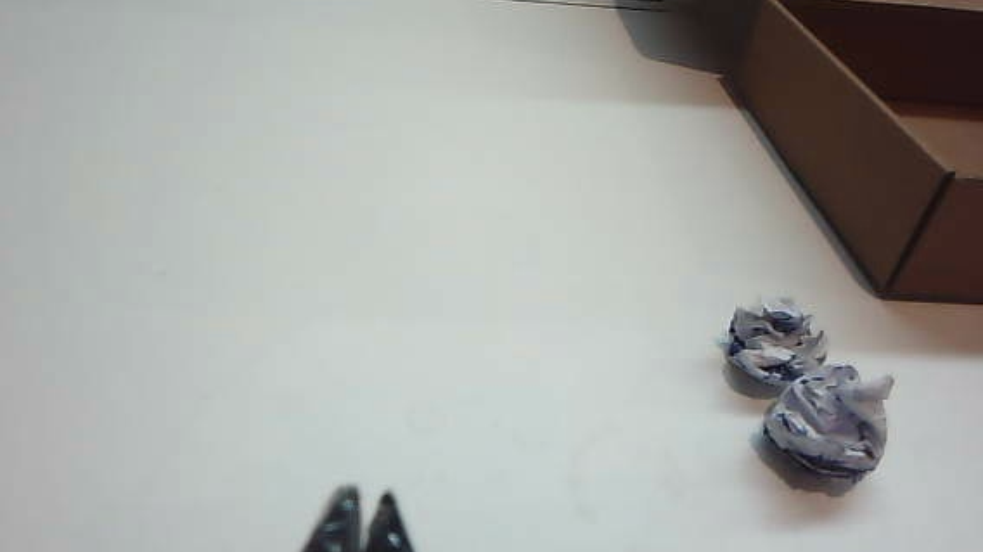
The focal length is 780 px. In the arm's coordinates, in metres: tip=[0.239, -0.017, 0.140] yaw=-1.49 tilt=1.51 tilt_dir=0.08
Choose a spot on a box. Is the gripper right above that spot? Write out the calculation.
Box: at (847, 147)
Where the gripper would land: below the image
Error right in the image ≈ 0.197 m
Error up in the image ≈ 0.260 m
Image right, in the arm's axes = (cos(yaw), sin(yaw)) = (cos(-1.49), sin(-1.49)) = (0.081, -0.997)
Image up, in the arm's axes = (-sin(yaw), cos(yaw)) = (0.997, 0.081)
Move = error right × image right + error up × image up = 0.197 × (0.081, -0.997) + 0.260 × (0.997, 0.081) = (0.275, -0.175) m
Target = tip + move = (0.239, -0.017) + (0.275, -0.175) = (0.514, -0.192) m
Length of the move = √(0.275² + (-0.175)²) = 0.326 m
Lined up (within 0.02 m)? 0.326 ≥ 0.02, so no
